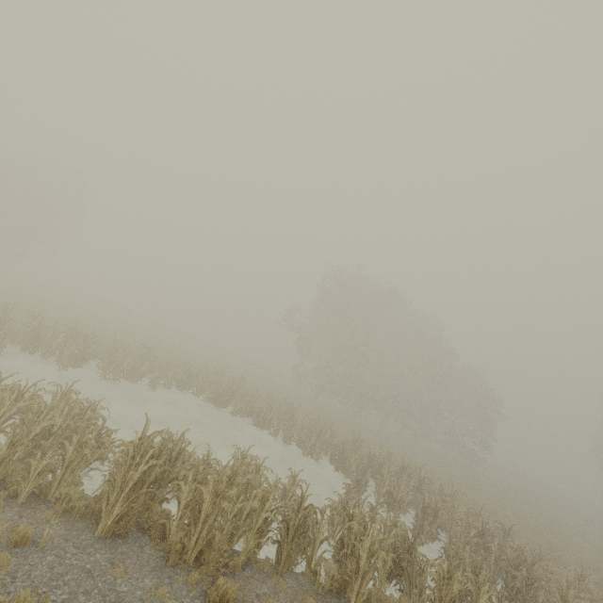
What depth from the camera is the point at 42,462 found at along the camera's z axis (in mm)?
6043

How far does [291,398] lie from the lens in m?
34.1

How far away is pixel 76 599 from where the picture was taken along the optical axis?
15.2 feet

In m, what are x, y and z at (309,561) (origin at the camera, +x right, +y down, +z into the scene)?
(0.20, 6.52, 7.57)

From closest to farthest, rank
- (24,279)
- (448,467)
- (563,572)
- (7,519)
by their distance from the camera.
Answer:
(7,519), (563,572), (448,467), (24,279)

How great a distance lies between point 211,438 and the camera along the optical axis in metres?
15.5

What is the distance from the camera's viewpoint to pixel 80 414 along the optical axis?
8.76 metres

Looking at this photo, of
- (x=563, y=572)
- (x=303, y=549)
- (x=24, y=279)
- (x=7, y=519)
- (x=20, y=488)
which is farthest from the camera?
(x=24, y=279)

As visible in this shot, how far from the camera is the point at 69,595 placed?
4645 mm

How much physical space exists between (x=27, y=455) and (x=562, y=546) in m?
29.1

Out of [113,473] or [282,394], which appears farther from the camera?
[282,394]

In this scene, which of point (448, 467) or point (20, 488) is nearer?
point (20, 488)

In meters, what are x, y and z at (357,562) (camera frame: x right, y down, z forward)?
(1.29, 6.03, 6.95)

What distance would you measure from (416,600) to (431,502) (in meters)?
7.02

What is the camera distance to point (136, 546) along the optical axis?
6.04 m

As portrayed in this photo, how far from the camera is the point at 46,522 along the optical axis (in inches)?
226

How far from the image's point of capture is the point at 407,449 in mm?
31578

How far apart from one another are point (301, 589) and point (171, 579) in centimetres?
294

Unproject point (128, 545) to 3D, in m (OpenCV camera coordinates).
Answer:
(-3.45, 4.85, 6.01)

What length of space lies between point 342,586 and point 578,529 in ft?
103

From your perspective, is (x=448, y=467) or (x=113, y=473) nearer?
(x=113, y=473)
